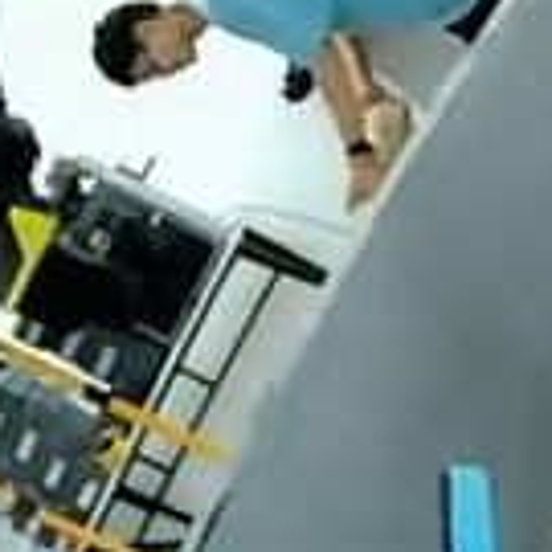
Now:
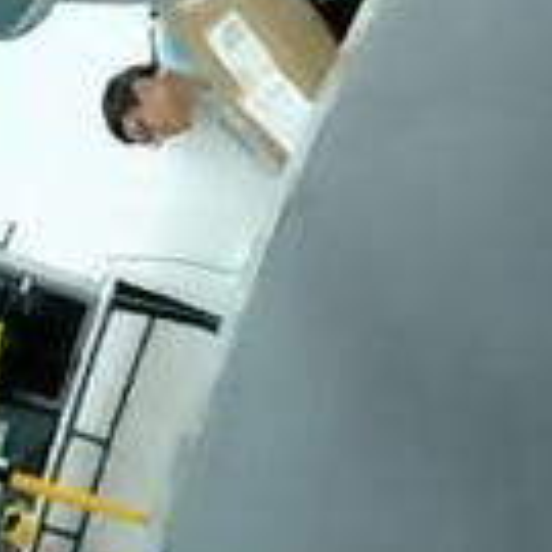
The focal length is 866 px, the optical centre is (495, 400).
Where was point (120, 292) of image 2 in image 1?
[247, 239]
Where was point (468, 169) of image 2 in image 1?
out of view
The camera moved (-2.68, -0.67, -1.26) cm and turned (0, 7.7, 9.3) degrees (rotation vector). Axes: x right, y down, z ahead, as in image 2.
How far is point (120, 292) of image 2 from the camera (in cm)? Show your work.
Match in image 1: (247, 239)
Lens distortion: too large to triangulate
Depth: about 251.9 cm
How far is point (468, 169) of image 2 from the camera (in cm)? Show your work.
Match in image 1: out of view, so can't triangulate
Depth: about 51.2 cm
